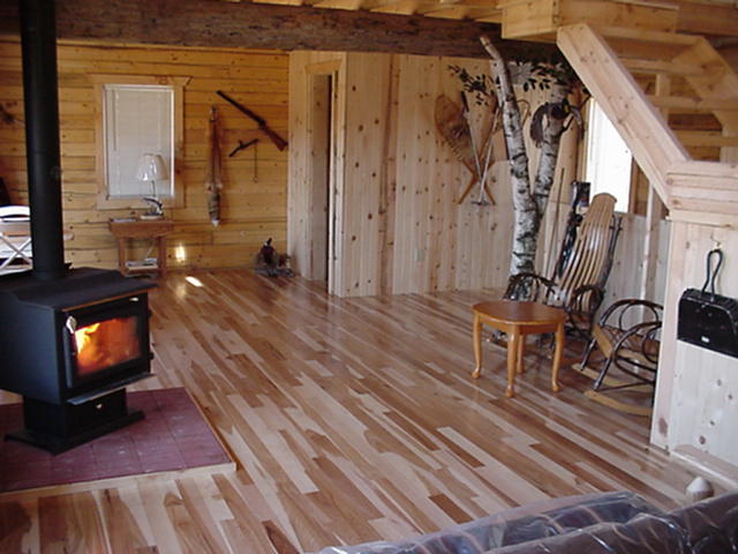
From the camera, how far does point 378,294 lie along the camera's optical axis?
25.4 ft

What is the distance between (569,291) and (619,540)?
4118mm

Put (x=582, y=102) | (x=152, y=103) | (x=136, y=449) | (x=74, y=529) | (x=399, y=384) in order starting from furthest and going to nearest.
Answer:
(x=152, y=103), (x=582, y=102), (x=399, y=384), (x=136, y=449), (x=74, y=529)

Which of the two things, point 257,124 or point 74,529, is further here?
point 257,124

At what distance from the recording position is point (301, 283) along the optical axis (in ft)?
27.0

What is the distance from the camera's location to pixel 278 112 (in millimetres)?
8805

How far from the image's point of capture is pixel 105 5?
4902 millimetres

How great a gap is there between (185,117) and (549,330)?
503 centimetres

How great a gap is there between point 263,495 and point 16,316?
137 centimetres

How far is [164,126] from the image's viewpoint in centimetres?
836

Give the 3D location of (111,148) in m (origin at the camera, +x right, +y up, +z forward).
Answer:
(-2.58, 1.29, 8.16)

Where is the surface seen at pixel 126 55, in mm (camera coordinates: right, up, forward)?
(-2406, 2189, 8078)

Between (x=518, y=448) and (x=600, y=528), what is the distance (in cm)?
246

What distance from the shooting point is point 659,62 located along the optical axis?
4.57 m

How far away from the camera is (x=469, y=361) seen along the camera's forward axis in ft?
18.4

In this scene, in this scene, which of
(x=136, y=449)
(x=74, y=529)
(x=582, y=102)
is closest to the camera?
(x=74, y=529)

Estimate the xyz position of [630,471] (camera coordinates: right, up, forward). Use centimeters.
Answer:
(124, -92, 387)

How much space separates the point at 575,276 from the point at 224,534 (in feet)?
11.0

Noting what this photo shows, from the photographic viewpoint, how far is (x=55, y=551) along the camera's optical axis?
300 centimetres

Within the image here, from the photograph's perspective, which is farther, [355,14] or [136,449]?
[355,14]

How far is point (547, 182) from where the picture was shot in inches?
235

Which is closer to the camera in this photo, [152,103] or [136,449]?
[136,449]

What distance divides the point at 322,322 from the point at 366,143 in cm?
184
